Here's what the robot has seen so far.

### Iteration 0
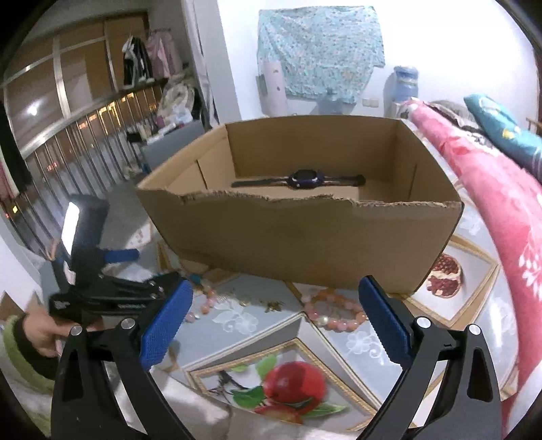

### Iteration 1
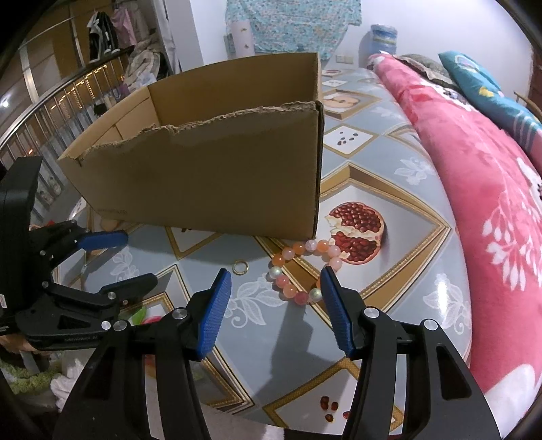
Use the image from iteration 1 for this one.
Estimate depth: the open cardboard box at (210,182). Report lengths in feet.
Around 0.4 feet

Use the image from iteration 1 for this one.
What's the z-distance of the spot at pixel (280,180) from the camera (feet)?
Around 0.4 feet

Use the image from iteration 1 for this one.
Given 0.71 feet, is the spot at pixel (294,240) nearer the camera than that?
Yes

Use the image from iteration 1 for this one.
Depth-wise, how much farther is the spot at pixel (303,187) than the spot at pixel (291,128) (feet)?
Around 0.1 feet

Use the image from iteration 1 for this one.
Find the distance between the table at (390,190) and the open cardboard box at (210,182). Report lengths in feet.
Around 0.5 feet

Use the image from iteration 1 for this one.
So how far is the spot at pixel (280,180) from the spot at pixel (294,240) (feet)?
Around 0.2 feet

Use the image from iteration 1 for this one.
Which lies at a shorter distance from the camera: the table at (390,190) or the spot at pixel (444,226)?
The spot at pixel (444,226)

